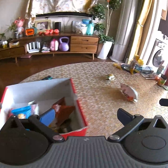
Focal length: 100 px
Of the red snack box at pixel (x=80, y=110) and the surface at (x=73, y=113), the camera is farther from the surface at (x=73, y=113).
Measured from the camera, the surface at (x=117, y=68) is 708 mm away.
Seen from the camera, the blue cookie packet at pixel (x=22, y=113) lies at a depth of 249 mm.
Measured in 3D, the distance from the surface at (x=117, y=68) to the red snack box at pixel (x=80, y=110) is 548 mm.
